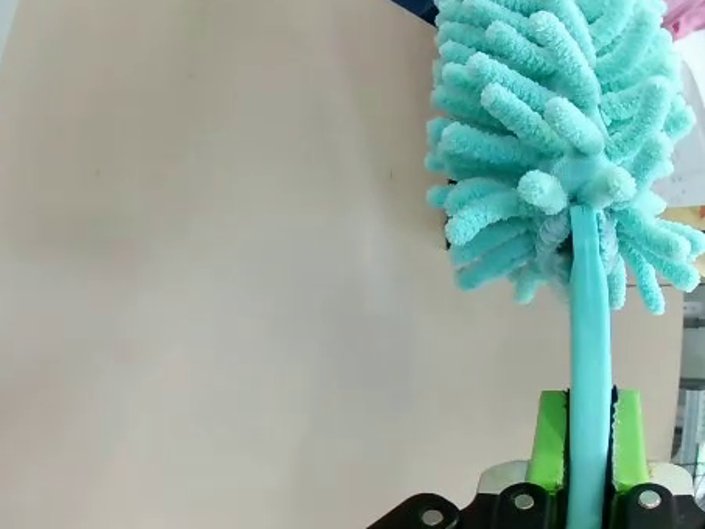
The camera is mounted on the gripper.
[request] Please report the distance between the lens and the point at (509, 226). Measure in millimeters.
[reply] 149 millimeters, roughly.
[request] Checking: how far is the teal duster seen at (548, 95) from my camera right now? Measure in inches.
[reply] Roughly 5.5 inches from the viewpoint.
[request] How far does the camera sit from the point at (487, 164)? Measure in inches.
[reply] I'd estimate 5.9 inches.
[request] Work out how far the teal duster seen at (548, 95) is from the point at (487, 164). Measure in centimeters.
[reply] It comes to 2.5 centimeters.
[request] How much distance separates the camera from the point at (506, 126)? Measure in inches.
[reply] I'd estimate 5.5 inches.
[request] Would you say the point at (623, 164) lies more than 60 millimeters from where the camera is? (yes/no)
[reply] Yes.
